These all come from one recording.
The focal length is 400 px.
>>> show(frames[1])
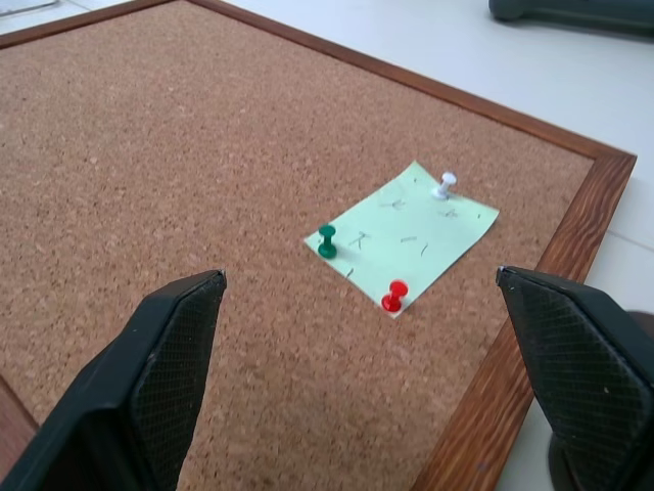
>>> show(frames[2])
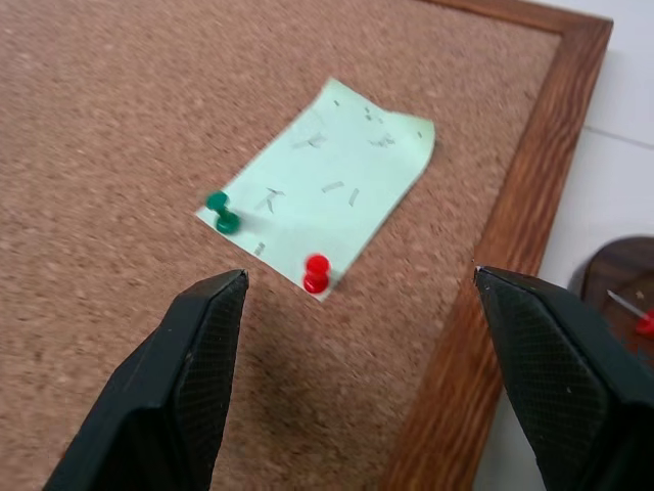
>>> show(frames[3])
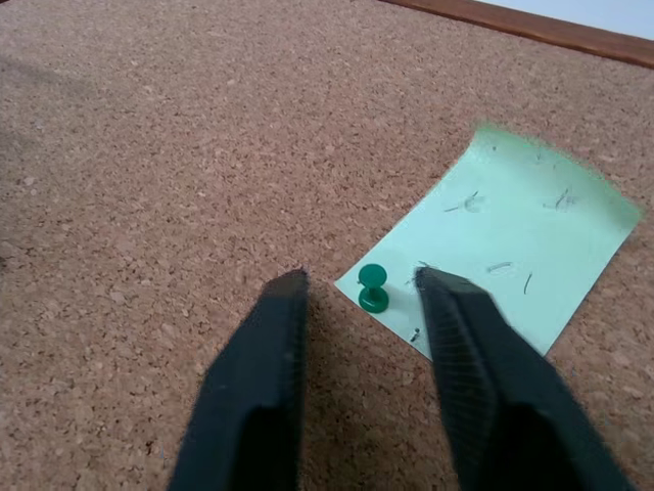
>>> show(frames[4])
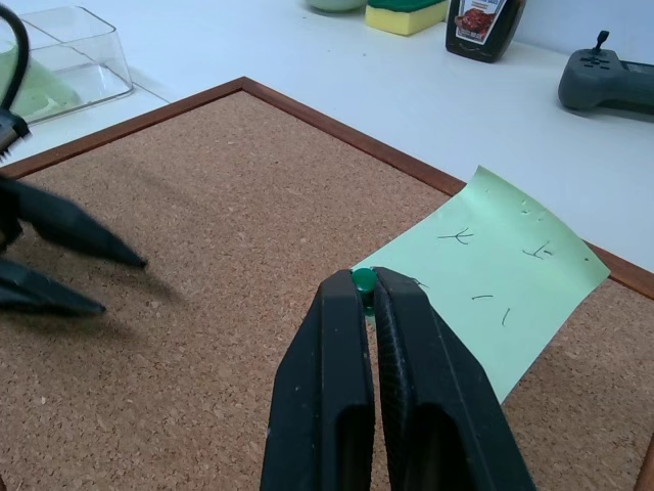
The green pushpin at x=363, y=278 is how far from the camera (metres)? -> It's about 0.097 m away.
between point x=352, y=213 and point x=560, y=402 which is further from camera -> The farther one is point x=352, y=213.
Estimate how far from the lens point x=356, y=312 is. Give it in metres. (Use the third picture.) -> Somewhere near 0.103 m.
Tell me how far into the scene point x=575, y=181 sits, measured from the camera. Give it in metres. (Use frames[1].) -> Point x=575, y=181 sits about 0.205 m away.
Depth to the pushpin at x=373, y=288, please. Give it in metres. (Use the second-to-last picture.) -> I'd say 0.102 m.
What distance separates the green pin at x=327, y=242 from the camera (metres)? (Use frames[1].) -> It's roughly 0.158 m from the lens.
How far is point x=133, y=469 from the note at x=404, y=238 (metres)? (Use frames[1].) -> Approximately 0.133 m.
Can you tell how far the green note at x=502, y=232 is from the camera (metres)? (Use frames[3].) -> Depth: 0.114 m.
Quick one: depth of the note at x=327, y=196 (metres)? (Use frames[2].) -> I'd say 0.130 m.
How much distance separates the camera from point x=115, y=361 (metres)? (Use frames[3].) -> Maybe 0.099 m.
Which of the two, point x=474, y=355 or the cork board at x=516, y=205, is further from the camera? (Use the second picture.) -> The cork board at x=516, y=205, it's more distant.
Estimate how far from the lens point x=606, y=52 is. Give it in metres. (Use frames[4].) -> Roughly 0.378 m.
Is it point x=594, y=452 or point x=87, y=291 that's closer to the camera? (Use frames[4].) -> Point x=594, y=452, it seems.
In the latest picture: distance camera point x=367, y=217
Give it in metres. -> 0.242 m from the camera.
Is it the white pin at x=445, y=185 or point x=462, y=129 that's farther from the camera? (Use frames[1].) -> The more distant is point x=462, y=129.
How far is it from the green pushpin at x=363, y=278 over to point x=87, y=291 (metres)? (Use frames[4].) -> Looks like 0.164 m.
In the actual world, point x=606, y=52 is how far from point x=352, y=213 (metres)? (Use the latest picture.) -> About 0.331 m, straight-line.
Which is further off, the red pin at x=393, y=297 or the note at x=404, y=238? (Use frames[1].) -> Farther: the note
